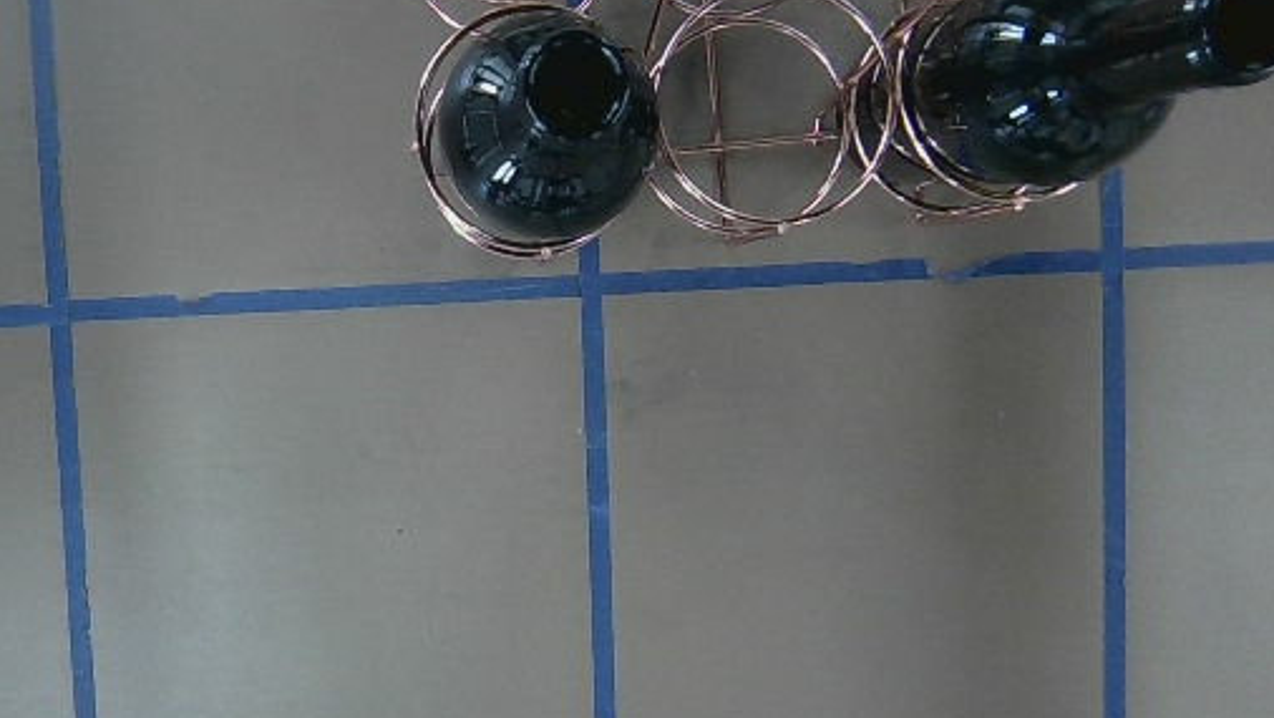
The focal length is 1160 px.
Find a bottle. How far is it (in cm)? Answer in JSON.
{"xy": [545, 119], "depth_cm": 27.7}
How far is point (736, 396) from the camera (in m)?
0.534
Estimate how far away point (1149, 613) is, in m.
0.540
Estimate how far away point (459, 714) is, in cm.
54.6
